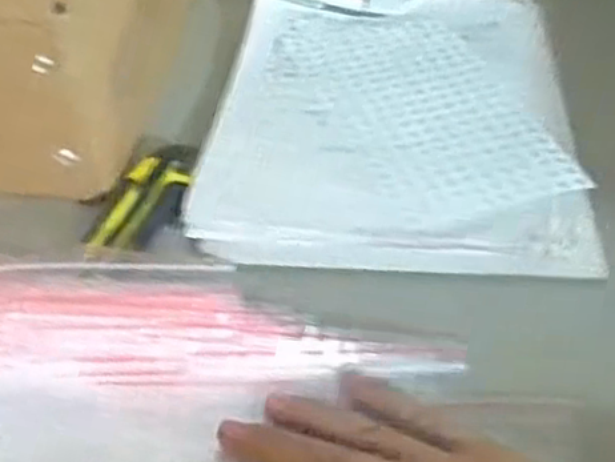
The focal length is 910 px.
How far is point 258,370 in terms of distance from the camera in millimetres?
441

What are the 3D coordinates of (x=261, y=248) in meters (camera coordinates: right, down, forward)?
(-0.027, 0.010, 0.525)

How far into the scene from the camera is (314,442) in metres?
0.396

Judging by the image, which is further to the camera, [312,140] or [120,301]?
[312,140]

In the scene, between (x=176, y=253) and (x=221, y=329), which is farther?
(x=176, y=253)

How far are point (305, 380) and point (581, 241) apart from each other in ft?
0.635

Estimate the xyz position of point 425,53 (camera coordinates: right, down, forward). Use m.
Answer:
(0.086, -0.129, 0.686)

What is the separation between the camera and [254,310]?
0.451m

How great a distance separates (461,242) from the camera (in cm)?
51.5

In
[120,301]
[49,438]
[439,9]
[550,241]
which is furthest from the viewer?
[439,9]

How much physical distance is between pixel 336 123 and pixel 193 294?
0.203 meters

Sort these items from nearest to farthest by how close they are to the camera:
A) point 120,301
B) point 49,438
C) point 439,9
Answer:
point 49,438, point 120,301, point 439,9

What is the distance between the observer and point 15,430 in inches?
16.33

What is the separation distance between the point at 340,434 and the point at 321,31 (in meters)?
0.400

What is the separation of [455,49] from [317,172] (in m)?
0.183

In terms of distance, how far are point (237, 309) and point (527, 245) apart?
17.3 cm

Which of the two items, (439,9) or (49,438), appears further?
(439,9)

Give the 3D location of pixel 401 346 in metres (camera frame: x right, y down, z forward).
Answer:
(0.048, 0.059, 0.461)

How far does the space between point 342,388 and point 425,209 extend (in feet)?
0.449

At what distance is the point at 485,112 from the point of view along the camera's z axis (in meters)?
0.619

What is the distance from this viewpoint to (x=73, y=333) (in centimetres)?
44.3

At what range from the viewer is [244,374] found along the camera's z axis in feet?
1.438

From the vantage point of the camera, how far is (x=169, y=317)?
44.9 centimetres
